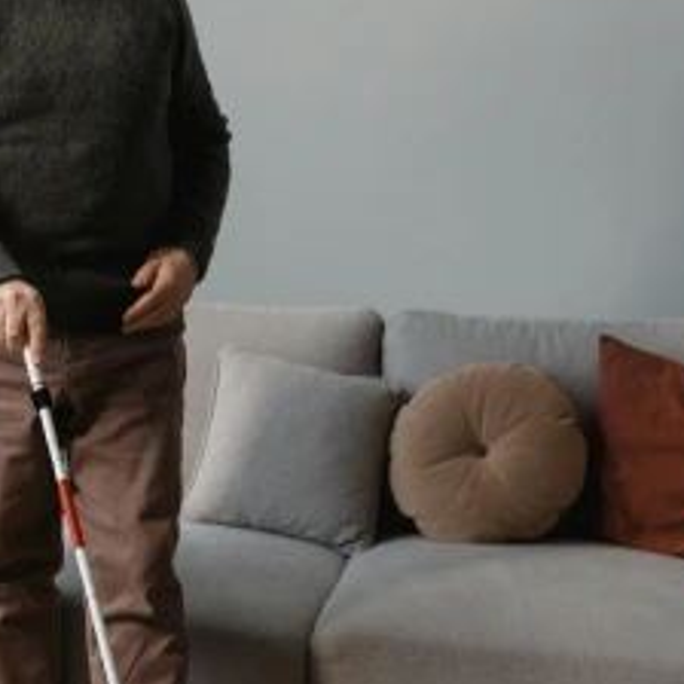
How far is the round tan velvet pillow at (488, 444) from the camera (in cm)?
331.4
